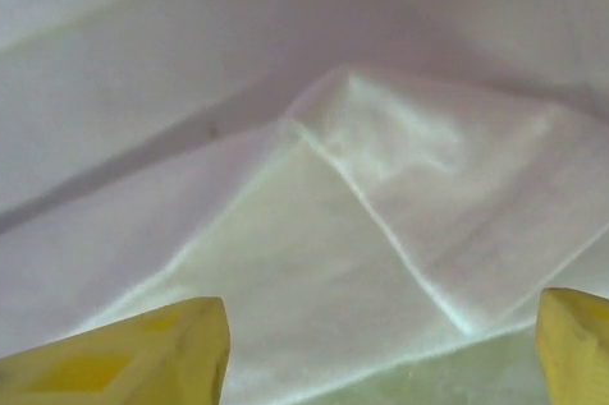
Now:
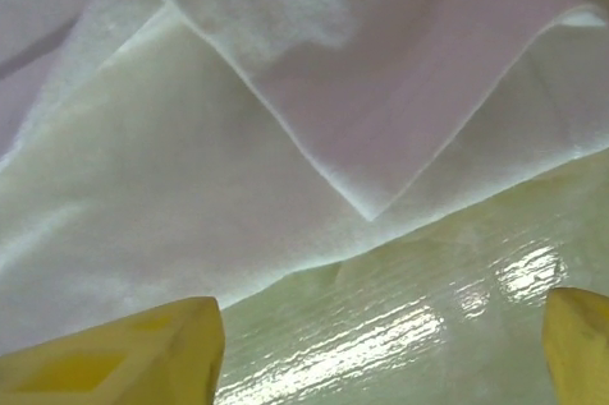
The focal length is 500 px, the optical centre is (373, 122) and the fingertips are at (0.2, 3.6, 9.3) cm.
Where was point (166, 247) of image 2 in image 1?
[272, 338]
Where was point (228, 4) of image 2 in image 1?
[356, 133]
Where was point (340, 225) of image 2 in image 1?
[435, 330]
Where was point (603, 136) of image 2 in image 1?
out of view
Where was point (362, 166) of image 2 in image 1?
[465, 289]
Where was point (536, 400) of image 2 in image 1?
out of view
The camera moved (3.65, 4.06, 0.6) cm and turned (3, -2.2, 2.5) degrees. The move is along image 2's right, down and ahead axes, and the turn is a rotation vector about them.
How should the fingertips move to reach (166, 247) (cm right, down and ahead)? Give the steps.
Match in image 1: (272, 338)
Lens distortion: small
Without the rotation = (272, 338) rotated by (-3, 2.2, -2.5) degrees = (300, 372)
Shift in x = 300 − 166 = 134 px
Pixels from centre = 300 − 373 = -73 px
Depth = (focal length × move right − pixels from centre × move ahead) / shift = (500 × 3.65 − (-73) × 0.6) / 134 = (1825 − (-43.8)) / 134 = 1868.8 / 134 = 13.9 cm
Right of the camera = (x − centre x) × depth / focal length = (166 − 373) × 13.9 / 500 = -5.8 cm
Down from the camera = (y − centre y) × depth / focal length = (247 − 122) × 13.9 / 500 = 3.5 cm
From the fingertips = (right, down, depth) − fingertips = (-5.8, 3.5, 13.9) − (0.2, 3.6, 9.3) = (-6.0, -0.1, 4.6) cm
Would closing now pinch that exact spot? no
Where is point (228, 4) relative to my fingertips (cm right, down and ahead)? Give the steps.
Match in image 1: (356, 133)
Lens distortion: small
Without the rotation = (356, 133) rotated by (-3, 2.2, -2.5) degrees = (376, 160)
Shift in y = 160 − 4 = 156 px
Pixels from centre = 160 − 122 = 38 px
Depth = (focal length × move down − pixels from centre × move ahead) / shift = (500 × 4.06 − 38 × 0.6) / 156 = (2030 − 22.8) / 156 = 2007.2 / 156 = 12.9 cm
Right of the camera = (x − centre x) × depth / focal length = (228 − 373) × 12.9 / 500 = -3.7 cm
Down from the camera = (y − centre y) × depth / focal length = (4 − 122) × 12.9 / 500 = -3.0 cm
From the fingertips = (right, down, depth) − fingertips = (-3.7, -3.0, 12.9) − (0.2, 3.6, 9.3) = (-3.9, -6.6, 3.6) cm
Would closing now pinch that exact spot? no
